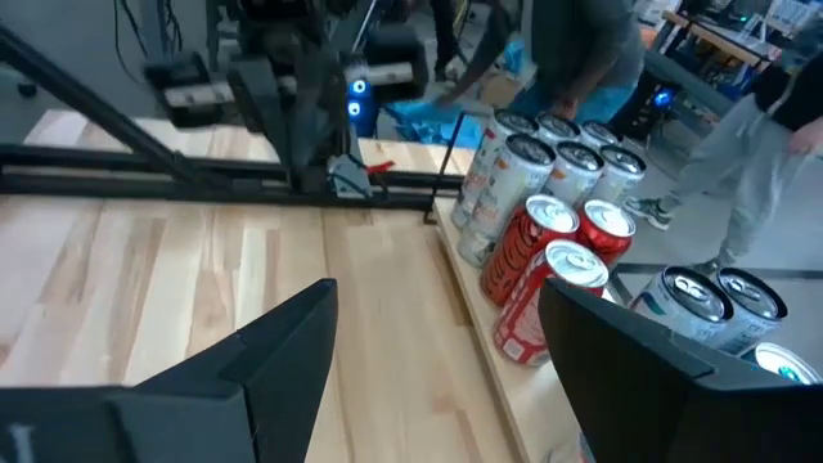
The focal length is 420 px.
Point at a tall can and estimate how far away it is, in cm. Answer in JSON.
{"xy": [521, 167], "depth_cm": 41.4}
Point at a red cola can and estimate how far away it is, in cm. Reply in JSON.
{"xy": [544, 223], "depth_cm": 39.1}
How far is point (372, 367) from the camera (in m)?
0.426
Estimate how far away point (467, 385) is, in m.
0.437
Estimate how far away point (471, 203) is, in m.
0.511
